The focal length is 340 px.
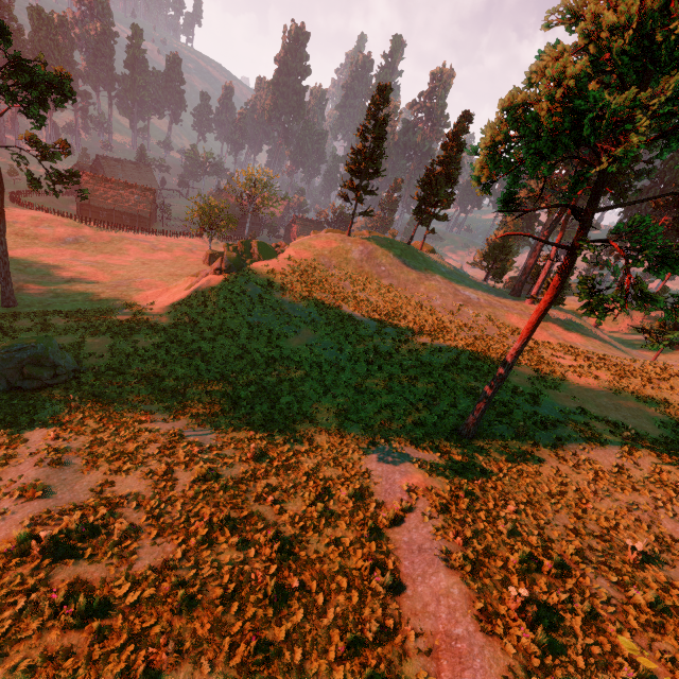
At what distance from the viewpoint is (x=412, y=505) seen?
1199 centimetres

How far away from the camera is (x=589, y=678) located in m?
7.17

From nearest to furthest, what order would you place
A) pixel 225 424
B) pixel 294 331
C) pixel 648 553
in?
pixel 648 553
pixel 225 424
pixel 294 331

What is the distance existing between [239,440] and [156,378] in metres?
9.27

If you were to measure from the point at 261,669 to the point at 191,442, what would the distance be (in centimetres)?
992

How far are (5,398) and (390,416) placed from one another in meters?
21.0

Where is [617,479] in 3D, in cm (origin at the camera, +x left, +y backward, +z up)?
(-1250, -1523, -626)

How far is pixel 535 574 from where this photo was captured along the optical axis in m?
9.71

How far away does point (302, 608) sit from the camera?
8133mm

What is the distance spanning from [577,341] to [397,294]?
19.1 metres

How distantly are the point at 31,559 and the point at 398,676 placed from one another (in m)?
8.99

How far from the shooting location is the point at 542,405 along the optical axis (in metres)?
20.5

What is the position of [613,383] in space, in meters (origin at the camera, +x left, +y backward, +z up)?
(-19.97, -24.72, -3.21)

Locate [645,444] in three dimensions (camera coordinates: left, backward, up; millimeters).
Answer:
(-15876, -17609, -5420)

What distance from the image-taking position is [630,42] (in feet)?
30.7

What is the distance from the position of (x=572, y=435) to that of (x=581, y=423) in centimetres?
152

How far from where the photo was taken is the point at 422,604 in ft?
28.3

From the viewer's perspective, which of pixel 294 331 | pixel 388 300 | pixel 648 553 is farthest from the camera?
pixel 388 300

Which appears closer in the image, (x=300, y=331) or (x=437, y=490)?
(x=437, y=490)

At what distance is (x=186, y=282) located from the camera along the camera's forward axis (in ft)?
123

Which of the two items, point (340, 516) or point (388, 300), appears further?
point (388, 300)

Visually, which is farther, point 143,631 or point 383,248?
point 383,248

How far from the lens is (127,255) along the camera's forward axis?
53.5 m
